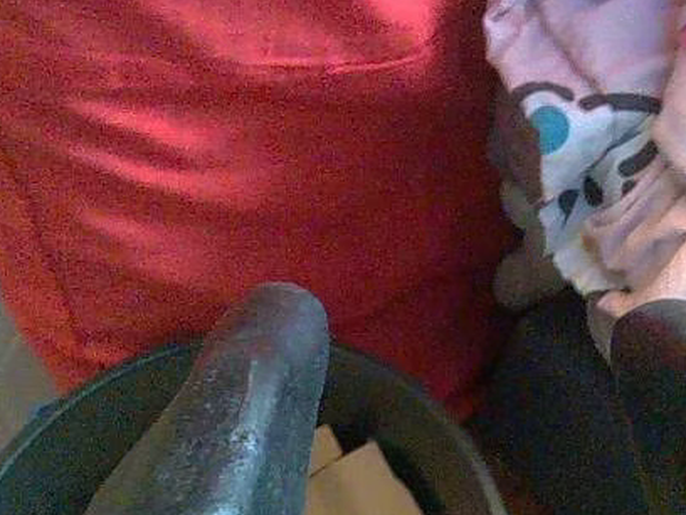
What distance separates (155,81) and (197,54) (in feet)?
0.074

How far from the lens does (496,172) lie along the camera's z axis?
0.500m

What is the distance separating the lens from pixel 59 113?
31.8cm

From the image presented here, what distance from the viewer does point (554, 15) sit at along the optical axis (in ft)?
1.257

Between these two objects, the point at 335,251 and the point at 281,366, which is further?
the point at 335,251

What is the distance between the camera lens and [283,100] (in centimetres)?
36.1

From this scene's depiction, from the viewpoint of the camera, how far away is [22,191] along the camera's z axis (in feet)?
1.165

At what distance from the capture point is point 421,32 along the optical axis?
38.2 centimetres

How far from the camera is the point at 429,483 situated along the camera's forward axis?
17.31 inches

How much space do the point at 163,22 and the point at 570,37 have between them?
0.220m

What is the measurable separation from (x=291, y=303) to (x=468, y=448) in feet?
1.052

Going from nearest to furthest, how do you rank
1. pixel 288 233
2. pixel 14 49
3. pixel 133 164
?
pixel 14 49, pixel 133 164, pixel 288 233

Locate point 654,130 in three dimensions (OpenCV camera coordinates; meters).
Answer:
(0.165, -0.068, 0.346)

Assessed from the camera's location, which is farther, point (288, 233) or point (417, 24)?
point (288, 233)

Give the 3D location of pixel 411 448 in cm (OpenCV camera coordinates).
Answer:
(4.6, 12.9, 45.1)

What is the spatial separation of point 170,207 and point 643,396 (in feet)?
1.079

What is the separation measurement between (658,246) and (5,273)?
1.212 ft

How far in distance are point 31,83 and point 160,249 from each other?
12.6 centimetres

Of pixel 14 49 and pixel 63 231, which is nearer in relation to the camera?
pixel 14 49

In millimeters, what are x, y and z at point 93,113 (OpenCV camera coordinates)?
(-111, -64, 322)

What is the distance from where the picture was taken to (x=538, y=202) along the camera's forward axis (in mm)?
406

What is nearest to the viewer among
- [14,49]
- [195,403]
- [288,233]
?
[195,403]

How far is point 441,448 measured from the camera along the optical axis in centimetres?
41.6
